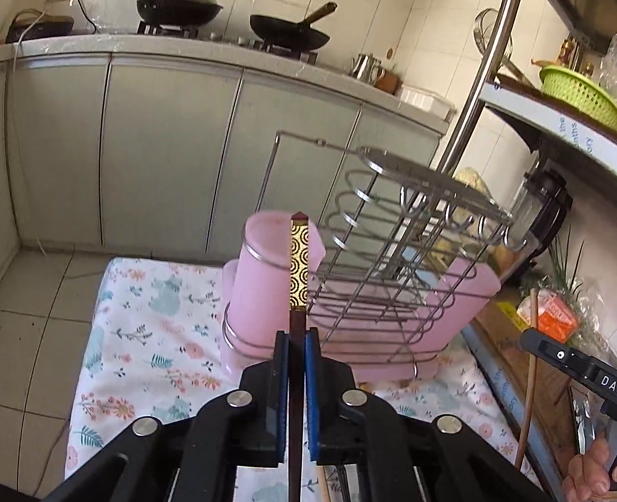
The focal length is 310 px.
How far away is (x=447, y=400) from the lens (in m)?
0.342

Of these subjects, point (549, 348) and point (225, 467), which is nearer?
point (225, 467)

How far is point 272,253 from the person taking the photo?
0.205m

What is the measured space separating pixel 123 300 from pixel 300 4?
4.665 feet

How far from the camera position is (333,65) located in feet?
4.250

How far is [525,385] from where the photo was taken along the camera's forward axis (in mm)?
359

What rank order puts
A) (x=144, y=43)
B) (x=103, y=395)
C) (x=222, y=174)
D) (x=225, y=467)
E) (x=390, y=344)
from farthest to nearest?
1. (x=222, y=174)
2. (x=144, y=43)
3. (x=390, y=344)
4. (x=103, y=395)
5. (x=225, y=467)

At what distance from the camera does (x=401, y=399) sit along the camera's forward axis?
1.071 feet

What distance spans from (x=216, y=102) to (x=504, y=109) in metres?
0.727

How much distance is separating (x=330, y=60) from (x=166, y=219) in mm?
1056

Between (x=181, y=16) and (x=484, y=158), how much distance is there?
1.133m

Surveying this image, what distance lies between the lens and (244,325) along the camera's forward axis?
0.820 feet

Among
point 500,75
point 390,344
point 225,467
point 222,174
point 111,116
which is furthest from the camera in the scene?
point 222,174

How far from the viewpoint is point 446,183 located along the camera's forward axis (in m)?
0.218

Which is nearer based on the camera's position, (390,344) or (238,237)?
(390,344)

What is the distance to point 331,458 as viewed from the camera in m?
0.065

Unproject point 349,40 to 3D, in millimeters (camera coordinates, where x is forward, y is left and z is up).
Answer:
(1231, -209, 1024)

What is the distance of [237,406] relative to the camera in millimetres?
73

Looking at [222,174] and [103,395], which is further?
[222,174]

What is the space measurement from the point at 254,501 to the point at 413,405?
22.1cm

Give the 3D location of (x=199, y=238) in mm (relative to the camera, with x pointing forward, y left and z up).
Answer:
(1037, 383, 46)

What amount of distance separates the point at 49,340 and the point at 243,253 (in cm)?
84.0

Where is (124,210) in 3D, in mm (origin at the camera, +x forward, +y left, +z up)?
(873, 602, 137)
